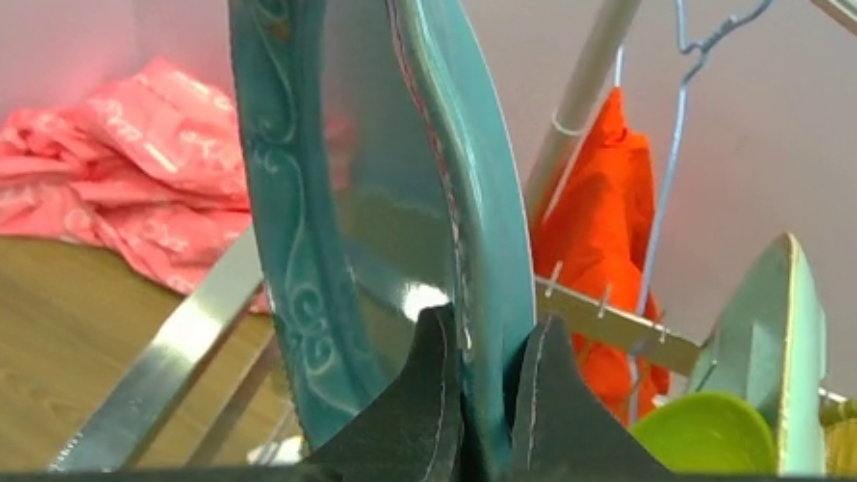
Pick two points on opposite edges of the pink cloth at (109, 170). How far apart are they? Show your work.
True size: about 18.4 cm
Opposite edges: (86, 243), (142, 71)
Size in pixels = sqrt((142 - 86)^2 + (243 - 71)^2) = 181 px
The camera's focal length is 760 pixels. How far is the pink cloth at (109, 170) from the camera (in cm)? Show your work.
Depth = focal length * true size / size in pixels = 760 * 18.4 / 181 = 77.3 cm
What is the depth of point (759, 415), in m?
0.277
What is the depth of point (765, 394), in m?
0.280
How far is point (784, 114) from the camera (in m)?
0.599
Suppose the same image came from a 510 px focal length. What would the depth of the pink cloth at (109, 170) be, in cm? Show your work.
Depth = focal length * true size / size in pixels = 510 * 18.4 / 181 = 51.8 cm
